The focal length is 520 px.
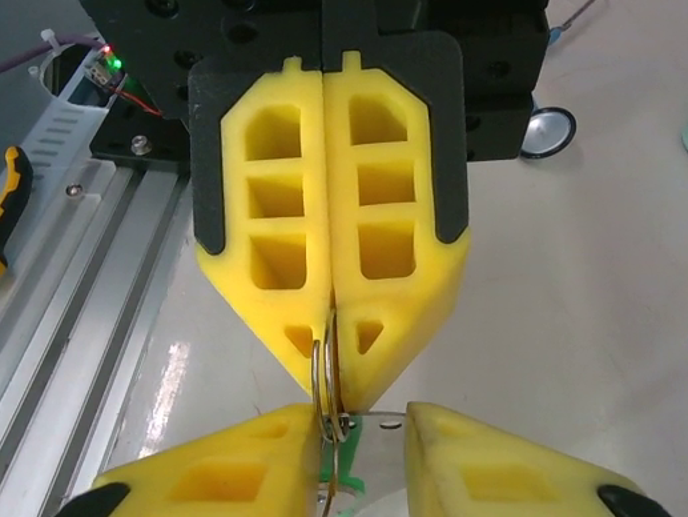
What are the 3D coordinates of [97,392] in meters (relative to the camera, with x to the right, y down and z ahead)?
(-0.120, 0.065, 0.259)

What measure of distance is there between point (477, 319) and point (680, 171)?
214 mm

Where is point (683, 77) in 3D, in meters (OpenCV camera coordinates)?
(0.299, -0.159, 0.444)

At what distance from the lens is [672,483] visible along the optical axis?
0.247 meters

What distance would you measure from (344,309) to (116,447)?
0.202 metres

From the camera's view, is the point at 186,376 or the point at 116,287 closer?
the point at 186,376

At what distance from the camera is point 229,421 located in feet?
0.831

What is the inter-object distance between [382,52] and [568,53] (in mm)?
433

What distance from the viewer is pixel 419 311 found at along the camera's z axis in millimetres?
90

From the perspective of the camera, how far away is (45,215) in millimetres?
317

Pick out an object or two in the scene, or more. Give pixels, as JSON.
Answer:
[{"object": "keyring", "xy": [322, 383]}]

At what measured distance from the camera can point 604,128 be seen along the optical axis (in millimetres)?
397

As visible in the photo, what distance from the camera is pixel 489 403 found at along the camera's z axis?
265 millimetres

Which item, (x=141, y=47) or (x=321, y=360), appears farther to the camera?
(x=141, y=47)

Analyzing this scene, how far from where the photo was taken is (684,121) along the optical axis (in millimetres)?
407

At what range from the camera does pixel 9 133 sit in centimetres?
35.5

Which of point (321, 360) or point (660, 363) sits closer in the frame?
point (321, 360)

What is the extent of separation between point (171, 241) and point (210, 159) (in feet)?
0.757
